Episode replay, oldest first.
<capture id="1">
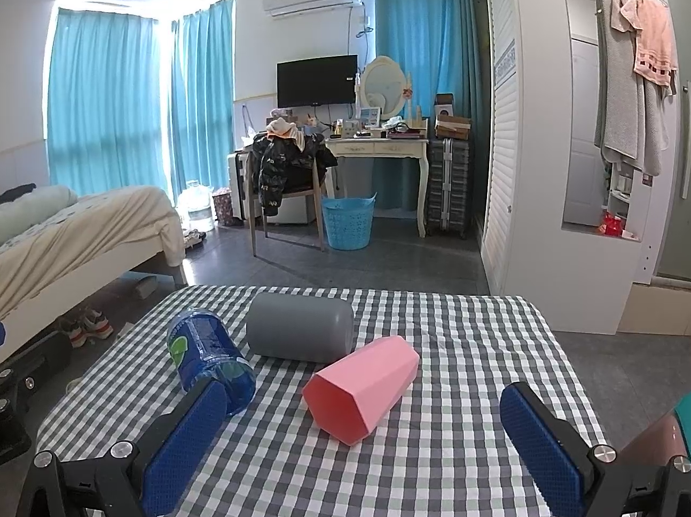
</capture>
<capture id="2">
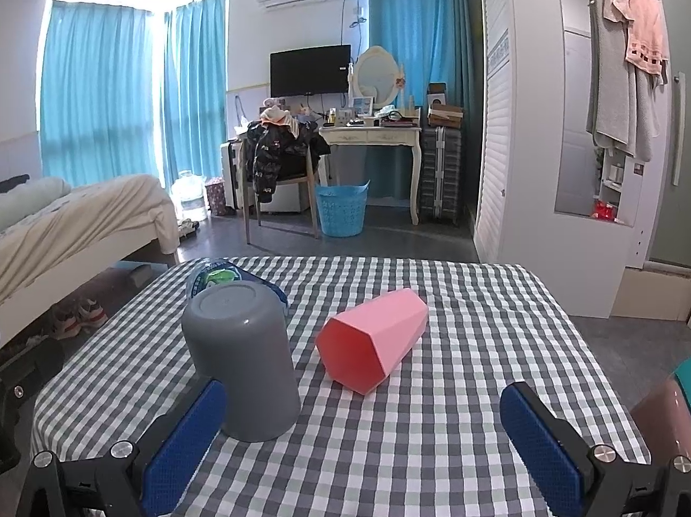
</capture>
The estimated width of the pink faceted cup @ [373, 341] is 0.058 m.
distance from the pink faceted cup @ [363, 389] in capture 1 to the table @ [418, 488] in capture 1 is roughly 0.088 m
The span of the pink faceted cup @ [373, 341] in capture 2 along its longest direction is 0.109 m.
